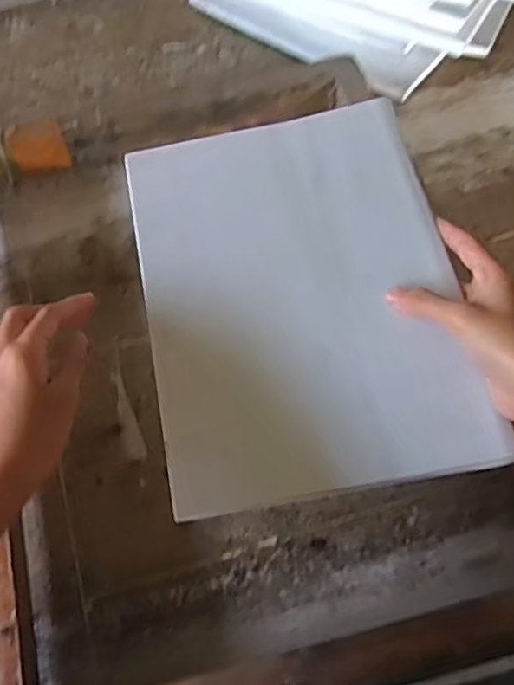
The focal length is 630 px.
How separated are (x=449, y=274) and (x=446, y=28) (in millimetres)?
290

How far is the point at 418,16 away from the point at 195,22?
0.815 feet

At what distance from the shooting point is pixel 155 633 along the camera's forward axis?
16.71 inches

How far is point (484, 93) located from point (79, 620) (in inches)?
24.22

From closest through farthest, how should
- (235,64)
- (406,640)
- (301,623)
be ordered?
(406,640) < (301,623) < (235,64)

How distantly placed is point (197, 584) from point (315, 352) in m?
0.181

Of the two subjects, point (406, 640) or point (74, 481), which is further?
point (74, 481)

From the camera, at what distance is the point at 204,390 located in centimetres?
41.1

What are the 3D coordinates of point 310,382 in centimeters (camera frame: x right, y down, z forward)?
(3.3, 2.5, 41.5)

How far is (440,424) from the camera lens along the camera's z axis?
40.7cm

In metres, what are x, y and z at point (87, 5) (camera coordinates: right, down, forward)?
(-0.200, -0.395, 0.715)

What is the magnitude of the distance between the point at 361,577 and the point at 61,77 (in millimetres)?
575

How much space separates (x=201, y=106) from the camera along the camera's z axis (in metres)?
0.590

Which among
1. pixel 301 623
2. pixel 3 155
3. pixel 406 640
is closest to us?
pixel 406 640

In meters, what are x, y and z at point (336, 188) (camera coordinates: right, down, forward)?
(0.056, -0.112, 0.464)

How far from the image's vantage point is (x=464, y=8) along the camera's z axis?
57.2 cm

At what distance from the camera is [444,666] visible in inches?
15.24

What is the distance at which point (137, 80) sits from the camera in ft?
2.185

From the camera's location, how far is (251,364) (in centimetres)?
41.7

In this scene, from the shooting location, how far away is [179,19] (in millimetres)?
704

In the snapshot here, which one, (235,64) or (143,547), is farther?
(235,64)

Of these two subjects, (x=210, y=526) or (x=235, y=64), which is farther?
(x=235, y=64)

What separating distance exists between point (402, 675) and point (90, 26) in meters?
0.693
